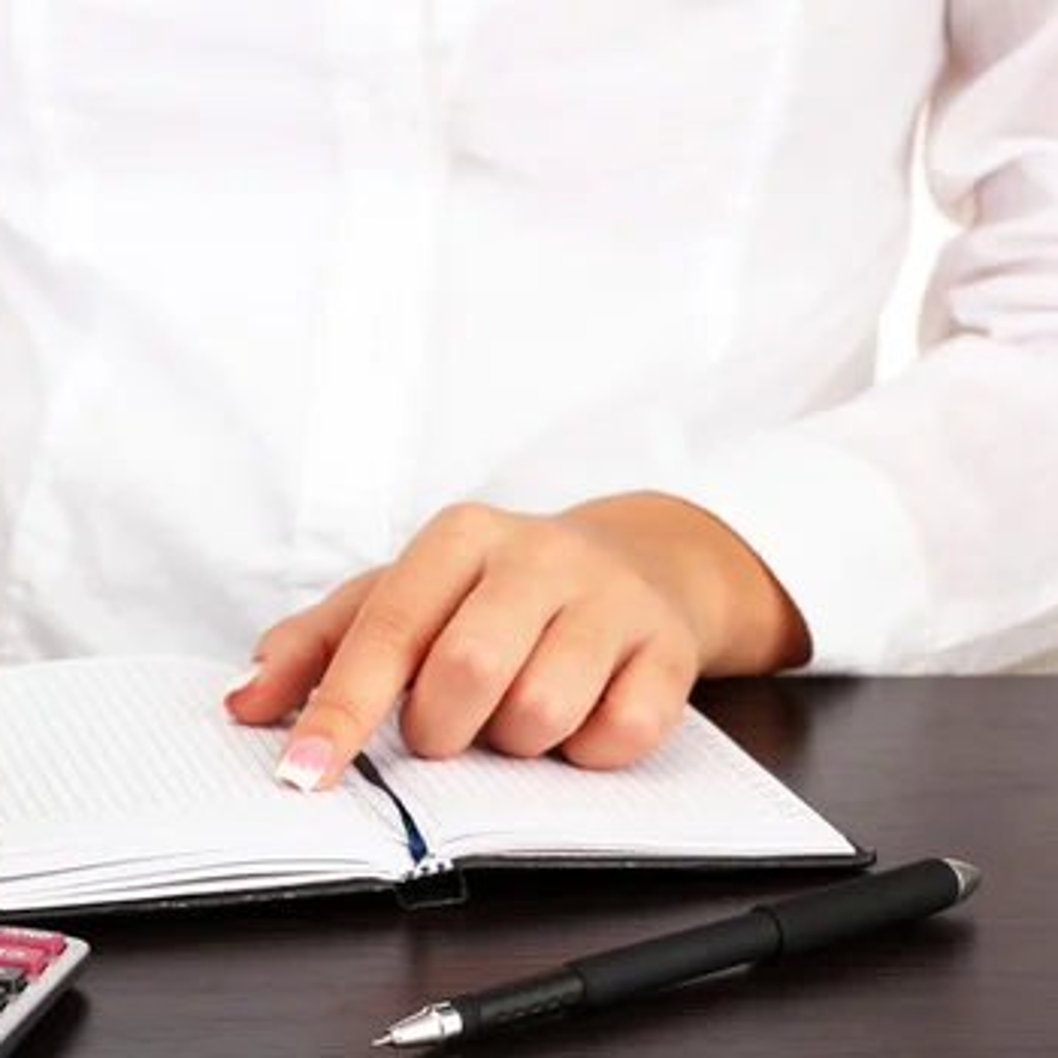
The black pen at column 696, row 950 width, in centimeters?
1.0 cm.
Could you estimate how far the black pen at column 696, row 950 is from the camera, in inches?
33.1 in.
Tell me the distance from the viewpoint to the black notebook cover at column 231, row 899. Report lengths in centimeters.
88.2 cm.
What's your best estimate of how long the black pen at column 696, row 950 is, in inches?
5.4 in.
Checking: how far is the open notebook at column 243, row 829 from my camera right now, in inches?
35.1 in.
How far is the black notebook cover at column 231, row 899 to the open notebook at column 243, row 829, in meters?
0.019 m.
